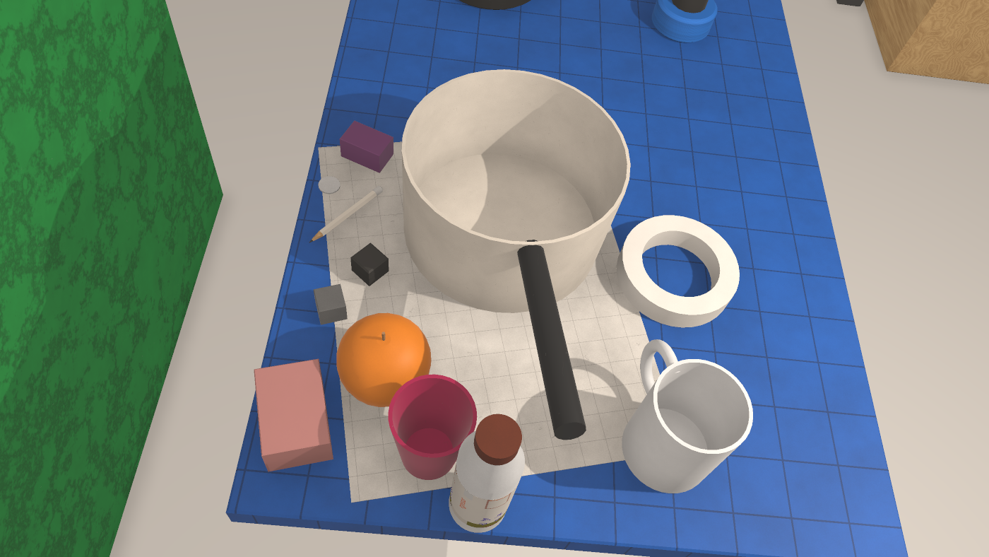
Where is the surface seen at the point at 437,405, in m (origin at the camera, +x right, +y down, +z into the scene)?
(-0.045, 0.101, 0.613)

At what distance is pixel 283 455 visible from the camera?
590 mm

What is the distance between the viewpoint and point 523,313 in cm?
71.6

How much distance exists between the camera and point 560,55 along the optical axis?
2.993ft

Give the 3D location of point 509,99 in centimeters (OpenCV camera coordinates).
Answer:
(1.5, -17.4, 74.9)

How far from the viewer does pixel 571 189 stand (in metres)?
0.797

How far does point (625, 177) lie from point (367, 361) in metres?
0.270

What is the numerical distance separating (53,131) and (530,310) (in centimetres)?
70.3

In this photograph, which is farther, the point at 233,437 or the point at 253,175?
the point at 253,175

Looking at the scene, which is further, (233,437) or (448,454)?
(233,437)

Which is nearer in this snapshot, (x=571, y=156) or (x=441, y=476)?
(x=441, y=476)

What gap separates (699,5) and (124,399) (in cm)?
104.3

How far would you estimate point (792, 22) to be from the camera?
2196 millimetres

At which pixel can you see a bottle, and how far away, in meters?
[487,473], 0.506 meters

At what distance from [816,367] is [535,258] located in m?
0.308

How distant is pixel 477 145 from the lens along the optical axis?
79.6 cm

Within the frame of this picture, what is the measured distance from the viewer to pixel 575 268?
0.684 m

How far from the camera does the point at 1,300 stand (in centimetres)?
87.1
